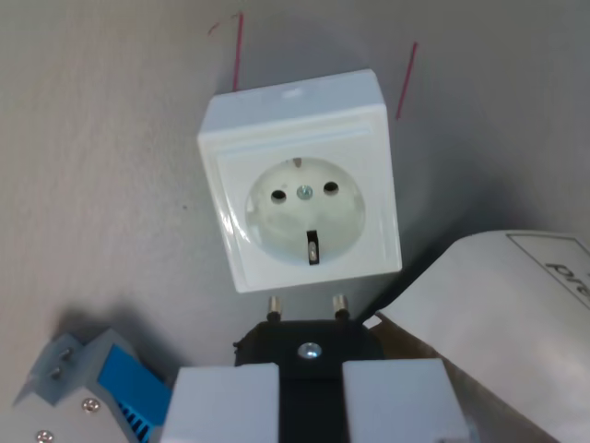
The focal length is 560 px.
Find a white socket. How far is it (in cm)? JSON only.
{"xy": [296, 154], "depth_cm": 17.5}
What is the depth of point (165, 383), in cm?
28.5
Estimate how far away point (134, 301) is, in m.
0.263
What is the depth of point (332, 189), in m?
0.203
